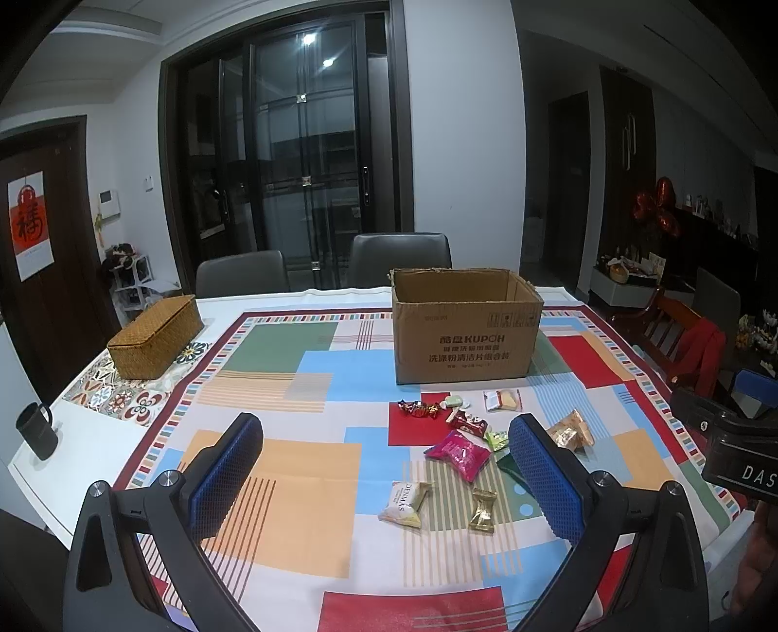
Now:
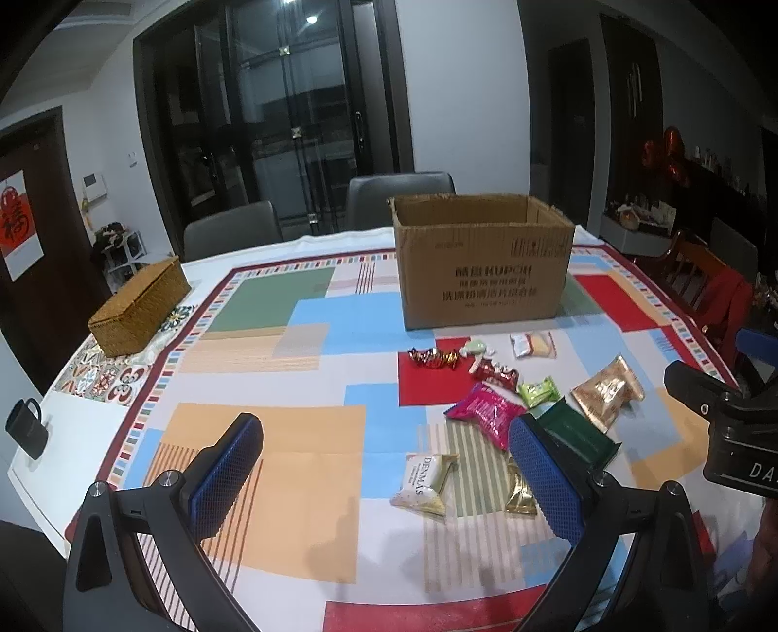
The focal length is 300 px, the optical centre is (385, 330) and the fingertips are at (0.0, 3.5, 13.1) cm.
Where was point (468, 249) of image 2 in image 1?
[451, 321]
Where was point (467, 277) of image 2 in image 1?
[449, 344]
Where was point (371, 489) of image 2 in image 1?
[363, 507]
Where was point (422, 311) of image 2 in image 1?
[411, 369]
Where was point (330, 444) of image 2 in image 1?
[331, 472]
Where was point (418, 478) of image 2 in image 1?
[401, 498]
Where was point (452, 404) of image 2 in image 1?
[431, 446]
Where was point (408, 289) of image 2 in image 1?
[401, 351]
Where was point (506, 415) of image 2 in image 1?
[473, 456]
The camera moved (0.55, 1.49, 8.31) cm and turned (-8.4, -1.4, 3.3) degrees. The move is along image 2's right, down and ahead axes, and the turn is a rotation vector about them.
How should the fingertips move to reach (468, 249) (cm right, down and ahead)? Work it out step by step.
Same point in image 1: (451, 321)
Lens distortion: too large to triangulate
Depth by eye ≈ 32.8 cm
Right of the camera ≈ 9.6 cm
Down from the camera ≈ -9.4 cm
From the fingertips = (right, down, depth) - fingertips = (9.6, -9.4, 32.8) - (0.0, 3.5, 13.1) = (9.6, -12.9, 19.7) cm
If I closed now, would that point be between the fingertips? no
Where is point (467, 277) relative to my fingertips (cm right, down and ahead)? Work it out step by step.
Same point in image 1: (449, 344)
Lens distortion: too large to triangulate
Depth by eye ≈ 35.4 cm
Right of the camera ≈ 10.0 cm
Down from the camera ≈ -6.5 cm
From the fingertips = (right, down, depth) - fingertips = (10.0, -6.5, 35.4) - (0.0, 3.5, 13.1) = (10.0, -10.0, 22.3) cm
If I closed now, would that point be between the fingertips? no
